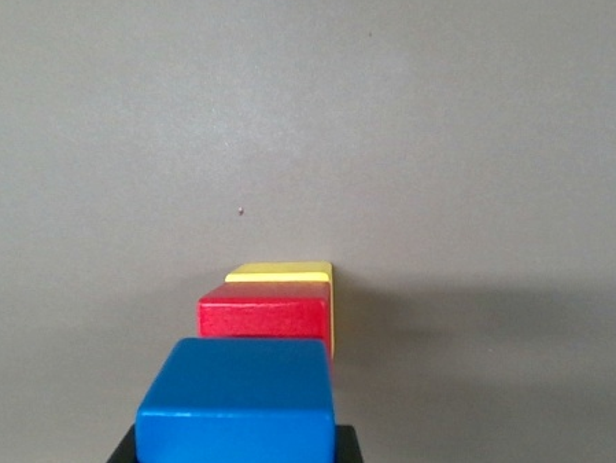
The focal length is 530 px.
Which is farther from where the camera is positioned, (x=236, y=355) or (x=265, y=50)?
(x=265, y=50)

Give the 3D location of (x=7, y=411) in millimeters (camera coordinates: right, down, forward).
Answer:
(-181, 108, 304)

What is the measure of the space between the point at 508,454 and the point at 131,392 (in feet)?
0.70

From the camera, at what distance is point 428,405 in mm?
289

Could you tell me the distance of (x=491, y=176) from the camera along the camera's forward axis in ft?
0.92

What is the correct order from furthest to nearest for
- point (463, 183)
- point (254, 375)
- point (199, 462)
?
point (463, 183), point (254, 375), point (199, 462)

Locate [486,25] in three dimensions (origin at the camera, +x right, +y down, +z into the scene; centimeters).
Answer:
(8.9, -10.3, 27.6)

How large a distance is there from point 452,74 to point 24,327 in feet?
0.91

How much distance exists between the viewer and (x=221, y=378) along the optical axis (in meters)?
0.14

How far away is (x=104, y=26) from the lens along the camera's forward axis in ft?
0.94

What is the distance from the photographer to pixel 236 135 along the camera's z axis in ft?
0.94

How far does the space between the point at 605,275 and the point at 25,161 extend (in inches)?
12.61

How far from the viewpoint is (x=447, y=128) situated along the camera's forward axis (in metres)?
0.28

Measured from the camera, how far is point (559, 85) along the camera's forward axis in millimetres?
276

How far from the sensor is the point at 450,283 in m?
0.28

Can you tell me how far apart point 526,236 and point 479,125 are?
0.205 ft

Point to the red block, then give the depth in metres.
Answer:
(265, 313), 0.190 metres

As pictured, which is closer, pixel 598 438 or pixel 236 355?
pixel 236 355

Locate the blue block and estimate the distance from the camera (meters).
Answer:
[238, 458], 0.128 meters
